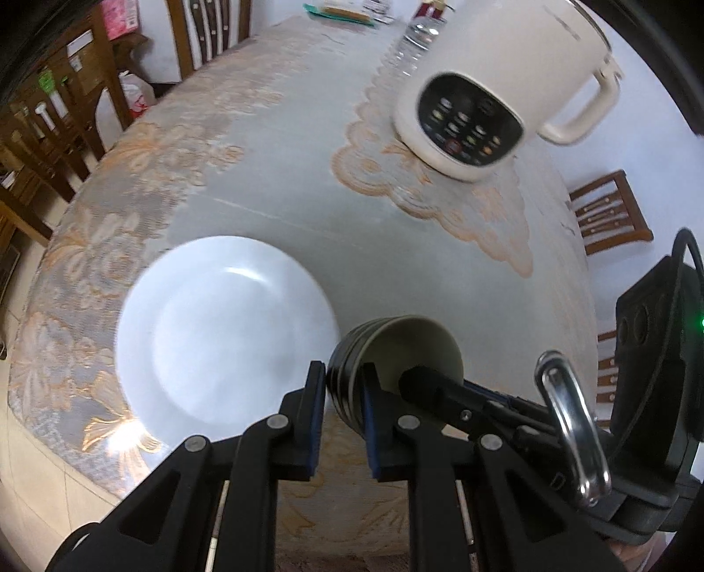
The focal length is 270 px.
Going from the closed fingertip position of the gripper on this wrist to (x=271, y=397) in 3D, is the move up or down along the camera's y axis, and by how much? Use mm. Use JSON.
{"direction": "down", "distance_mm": 27}

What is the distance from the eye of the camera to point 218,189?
0.679 feet

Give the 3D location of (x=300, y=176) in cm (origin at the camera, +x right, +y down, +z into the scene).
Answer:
(-3.8, -11.7, 23.4)

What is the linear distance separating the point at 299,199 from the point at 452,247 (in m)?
0.163

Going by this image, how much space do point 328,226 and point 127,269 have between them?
17.7 centimetres

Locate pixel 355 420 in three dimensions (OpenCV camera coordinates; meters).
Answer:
(0.007, 0.053, 0.110)

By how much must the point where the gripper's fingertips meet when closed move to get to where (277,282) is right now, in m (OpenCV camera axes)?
(-0.043, -0.047, 0.050)

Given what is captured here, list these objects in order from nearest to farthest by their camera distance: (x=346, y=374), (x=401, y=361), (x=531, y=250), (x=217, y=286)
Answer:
(x=346, y=374), (x=401, y=361), (x=217, y=286), (x=531, y=250)

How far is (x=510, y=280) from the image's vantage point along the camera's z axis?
0.925 feet

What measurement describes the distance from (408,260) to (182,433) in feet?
0.748

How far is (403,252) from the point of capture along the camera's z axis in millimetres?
242

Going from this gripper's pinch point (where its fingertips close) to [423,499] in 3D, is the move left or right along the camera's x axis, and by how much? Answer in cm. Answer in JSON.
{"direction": "right", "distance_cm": 1.9}

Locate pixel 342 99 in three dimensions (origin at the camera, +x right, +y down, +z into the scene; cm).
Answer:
(0.3, -27.2, 29.1)

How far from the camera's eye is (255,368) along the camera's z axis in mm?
165

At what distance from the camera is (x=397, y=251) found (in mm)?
241

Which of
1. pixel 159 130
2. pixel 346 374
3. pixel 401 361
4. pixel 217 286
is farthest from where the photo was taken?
pixel 159 130

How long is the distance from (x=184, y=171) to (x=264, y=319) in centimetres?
16.7

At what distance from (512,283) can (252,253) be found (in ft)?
0.959

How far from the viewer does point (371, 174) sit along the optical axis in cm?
25.9

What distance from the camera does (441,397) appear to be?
10.6 centimetres

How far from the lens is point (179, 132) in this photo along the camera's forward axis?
0.692 ft

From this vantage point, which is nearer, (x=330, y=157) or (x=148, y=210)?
(x=148, y=210)

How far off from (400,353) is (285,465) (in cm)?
9.2

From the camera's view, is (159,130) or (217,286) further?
(159,130)

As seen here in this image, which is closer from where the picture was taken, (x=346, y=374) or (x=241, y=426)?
(x=346, y=374)

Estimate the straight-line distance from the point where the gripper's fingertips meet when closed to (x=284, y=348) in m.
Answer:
0.058

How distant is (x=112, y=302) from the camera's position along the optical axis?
0.157 meters
